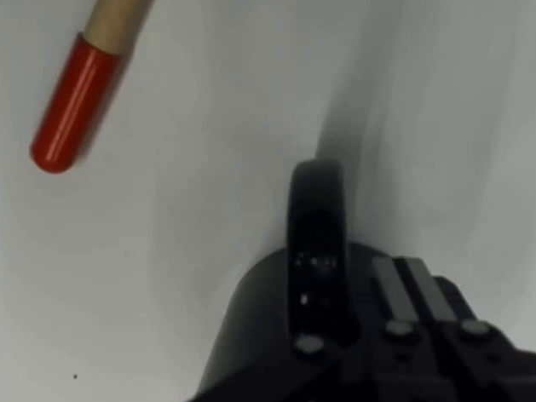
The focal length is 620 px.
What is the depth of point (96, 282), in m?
0.247
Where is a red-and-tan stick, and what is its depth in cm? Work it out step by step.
Pixel: (106, 39)
Edge pixels: (82, 32), (127, 53)
Size in pixels = √((127 − 82)² + (53 − 32)²) = 50 px
True size ≈ 1.5 cm
Distance from the camera = focal length × true size ÷ size in pixels = 620 × 1.5 ÷ 50 = 18.6 cm
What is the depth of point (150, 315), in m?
0.250
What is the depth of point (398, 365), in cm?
11.6
